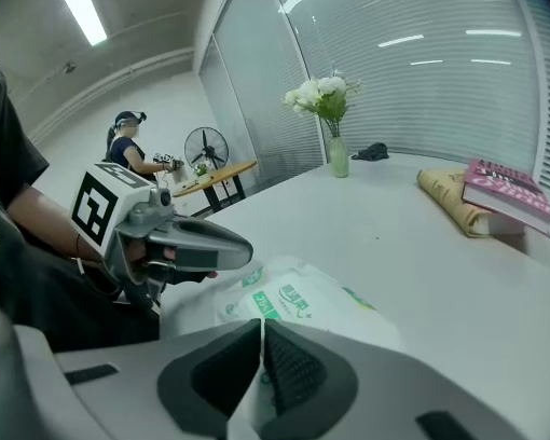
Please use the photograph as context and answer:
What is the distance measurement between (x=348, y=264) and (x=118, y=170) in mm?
298

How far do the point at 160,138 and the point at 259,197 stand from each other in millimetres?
2883

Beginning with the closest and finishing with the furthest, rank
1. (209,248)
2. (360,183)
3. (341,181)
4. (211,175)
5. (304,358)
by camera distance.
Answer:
(304,358)
(209,248)
(360,183)
(341,181)
(211,175)

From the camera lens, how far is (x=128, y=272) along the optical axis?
111 mm

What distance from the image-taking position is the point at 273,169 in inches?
72.19

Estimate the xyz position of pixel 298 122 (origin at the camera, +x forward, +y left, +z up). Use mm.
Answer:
(1166, -181, 743)

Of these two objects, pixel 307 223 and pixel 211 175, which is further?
pixel 211 175

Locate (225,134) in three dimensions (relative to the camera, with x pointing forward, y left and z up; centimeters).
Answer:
(254.1, 79.4, 145.3)

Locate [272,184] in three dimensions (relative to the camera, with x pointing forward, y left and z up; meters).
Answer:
(2.031, 0.031, 0.438)

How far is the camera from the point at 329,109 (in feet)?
1.31

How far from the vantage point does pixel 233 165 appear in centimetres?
187.3

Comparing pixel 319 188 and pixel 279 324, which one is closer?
pixel 279 324

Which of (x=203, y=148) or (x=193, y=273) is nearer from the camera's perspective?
(x=193, y=273)

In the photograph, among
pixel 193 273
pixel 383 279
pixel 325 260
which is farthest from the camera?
pixel 325 260

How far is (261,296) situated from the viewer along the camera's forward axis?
13.2 cm

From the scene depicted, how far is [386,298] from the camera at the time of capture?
0.14 meters

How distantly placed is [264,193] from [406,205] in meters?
0.42

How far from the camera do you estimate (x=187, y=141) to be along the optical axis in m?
2.39

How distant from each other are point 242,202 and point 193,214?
9.425ft

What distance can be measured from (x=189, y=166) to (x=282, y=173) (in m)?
1.85

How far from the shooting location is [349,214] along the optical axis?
1.026 ft

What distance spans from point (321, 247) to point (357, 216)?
11.1cm

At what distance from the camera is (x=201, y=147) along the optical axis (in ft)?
8.15
